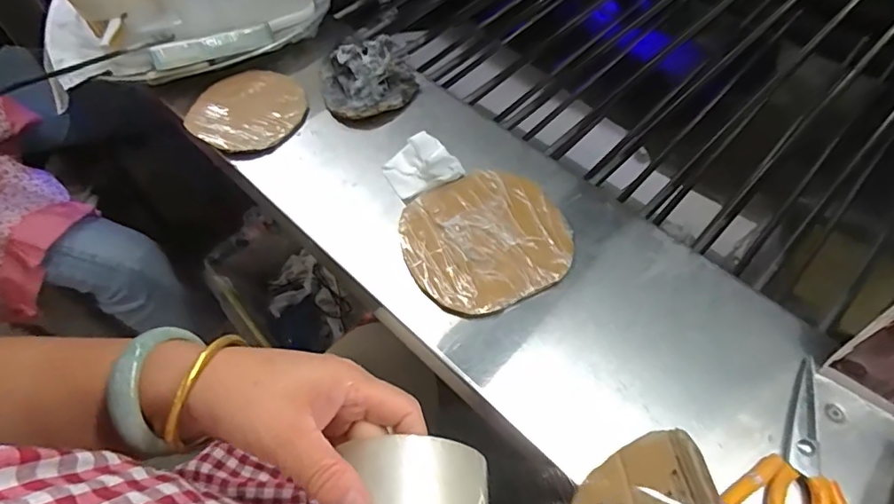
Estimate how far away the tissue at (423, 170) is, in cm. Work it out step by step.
Edge pixels: (391, 186), (447, 149)
Real size ≈ 6.9 cm
Size in the image = √((447 − 391)² + (186 − 149)²) = 67 px
Focal length ≈ 530 px
Depth = focal length × real size ÷ size in the image = 530 × 6.9 ÷ 67 = 54.6 cm
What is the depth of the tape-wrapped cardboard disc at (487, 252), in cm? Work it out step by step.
Edge pixels: (413, 280), (559, 210)
Real size ≈ 15.4 cm
Size in the image = √((559 − 413)² + (280 − 210)²) = 162 px
Depth = focal length × real size ÷ size in the image = 530 × 15.4 ÷ 162 = 50.4 cm
